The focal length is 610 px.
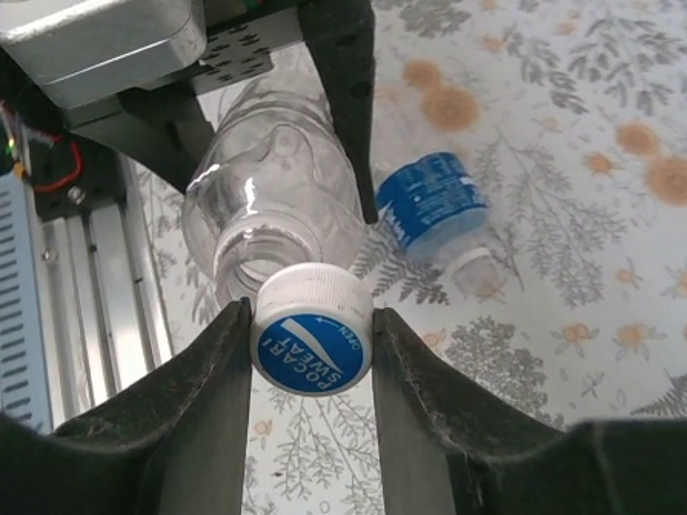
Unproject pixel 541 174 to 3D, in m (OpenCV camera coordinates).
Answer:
(0.148, -0.062, 0.454)

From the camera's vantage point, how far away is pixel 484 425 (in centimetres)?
7.8

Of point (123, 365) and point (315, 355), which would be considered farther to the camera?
point (123, 365)

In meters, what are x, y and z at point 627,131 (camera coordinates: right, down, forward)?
(0.217, -0.096, 0.465)

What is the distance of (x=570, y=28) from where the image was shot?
51.1cm

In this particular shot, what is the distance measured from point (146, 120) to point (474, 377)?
27.5 cm

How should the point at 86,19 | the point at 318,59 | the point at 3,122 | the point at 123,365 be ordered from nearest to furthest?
1. the point at 86,19
2. the point at 318,59
3. the point at 123,365
4. the point at 3,122

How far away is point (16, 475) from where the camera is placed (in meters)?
0.039

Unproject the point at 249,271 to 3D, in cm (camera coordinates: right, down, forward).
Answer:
(-2.6, 0.4, 16.6)

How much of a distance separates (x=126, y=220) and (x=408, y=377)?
16.22 inches

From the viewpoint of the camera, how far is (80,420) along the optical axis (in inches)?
3.05

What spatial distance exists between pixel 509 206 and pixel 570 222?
44 millimetres

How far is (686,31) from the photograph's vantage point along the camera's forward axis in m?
0.501

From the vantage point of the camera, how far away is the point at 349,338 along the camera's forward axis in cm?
13.5

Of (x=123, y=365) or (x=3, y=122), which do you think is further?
(x=3, y=122)

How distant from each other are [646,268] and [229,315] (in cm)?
36.9

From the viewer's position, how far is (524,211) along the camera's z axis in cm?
44.3

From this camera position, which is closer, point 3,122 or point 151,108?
point 151,108

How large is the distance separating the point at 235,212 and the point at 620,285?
323 mm

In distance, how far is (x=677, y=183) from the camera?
17.45 inches

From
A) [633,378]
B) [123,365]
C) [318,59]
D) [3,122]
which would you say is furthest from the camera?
[3,122]

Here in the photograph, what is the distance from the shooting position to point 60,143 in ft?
1.591

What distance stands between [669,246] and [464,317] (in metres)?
0.152
